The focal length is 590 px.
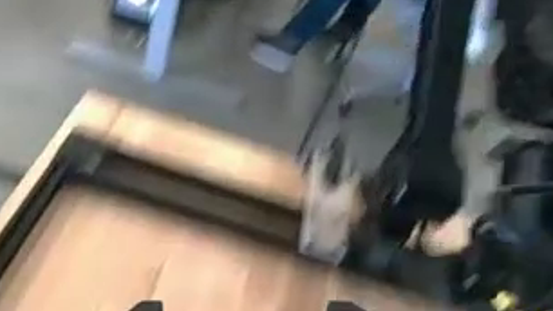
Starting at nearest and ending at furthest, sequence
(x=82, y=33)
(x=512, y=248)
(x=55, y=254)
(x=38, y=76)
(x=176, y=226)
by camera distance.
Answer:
(x=512, y=248) → (x=55, y=254) → (x=176, y=226) → (x=38, y=76) → (x=82, y=33)

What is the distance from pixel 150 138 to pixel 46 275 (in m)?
0.265

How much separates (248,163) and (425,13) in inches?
11.18

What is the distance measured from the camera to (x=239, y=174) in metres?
0.758

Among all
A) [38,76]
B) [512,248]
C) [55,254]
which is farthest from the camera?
[38,76]

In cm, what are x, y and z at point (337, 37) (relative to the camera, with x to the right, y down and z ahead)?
(26.4, -53.7, 285.2)

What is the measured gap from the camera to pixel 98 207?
2.113ft

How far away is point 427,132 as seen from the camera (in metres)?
0.610

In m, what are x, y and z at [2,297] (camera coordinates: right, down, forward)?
(-0.258, 0.132, 0.512)

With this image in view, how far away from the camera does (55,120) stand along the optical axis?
198.8 centimetres

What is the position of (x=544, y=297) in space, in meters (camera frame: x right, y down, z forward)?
(0.178, 0.096, 0.408)

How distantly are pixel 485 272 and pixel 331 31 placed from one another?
250.6cm

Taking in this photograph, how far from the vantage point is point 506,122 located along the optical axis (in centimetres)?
47.2

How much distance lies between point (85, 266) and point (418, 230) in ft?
1.224

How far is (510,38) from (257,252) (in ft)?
1.086

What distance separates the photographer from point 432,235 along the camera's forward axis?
2.484 feet

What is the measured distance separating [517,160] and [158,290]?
345 millimetres

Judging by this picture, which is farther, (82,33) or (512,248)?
(82,33)

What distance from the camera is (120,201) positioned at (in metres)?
0.661

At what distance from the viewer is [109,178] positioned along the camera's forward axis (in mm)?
668

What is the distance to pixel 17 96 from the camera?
6.635ft

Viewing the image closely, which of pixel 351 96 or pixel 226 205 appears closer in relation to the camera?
pixel 226 205
